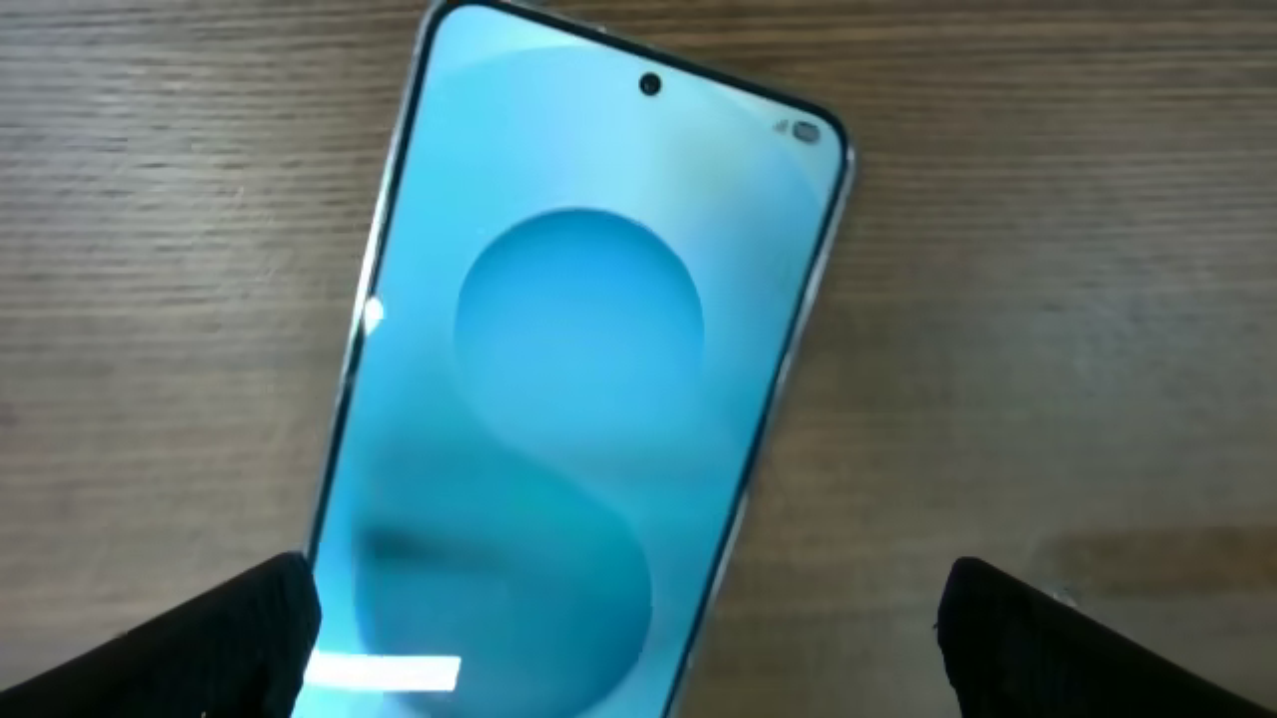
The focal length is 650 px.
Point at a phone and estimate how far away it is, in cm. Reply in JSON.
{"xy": [609, 206], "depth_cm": 10.3}
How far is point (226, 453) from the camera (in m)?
0.110
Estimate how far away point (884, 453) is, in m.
0.124
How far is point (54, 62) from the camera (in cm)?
9.7
